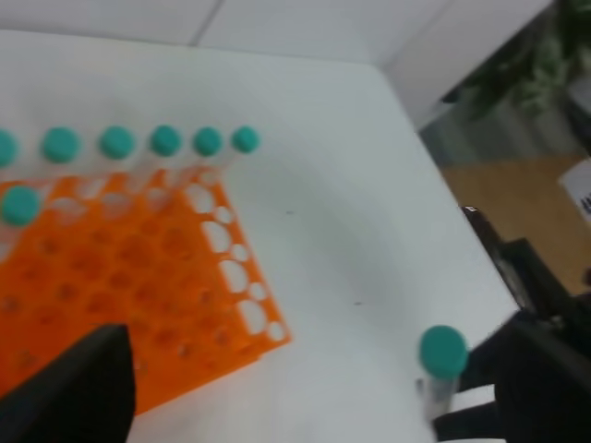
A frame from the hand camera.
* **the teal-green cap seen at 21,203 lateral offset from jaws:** 159 mm left
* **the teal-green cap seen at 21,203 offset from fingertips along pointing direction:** 196 mm
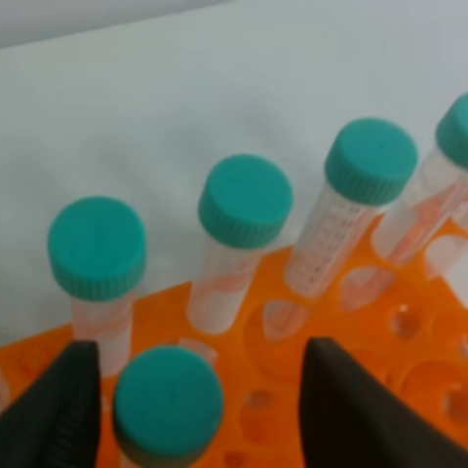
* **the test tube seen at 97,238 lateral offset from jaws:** 22 mm left
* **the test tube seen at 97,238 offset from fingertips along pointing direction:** 15 mm
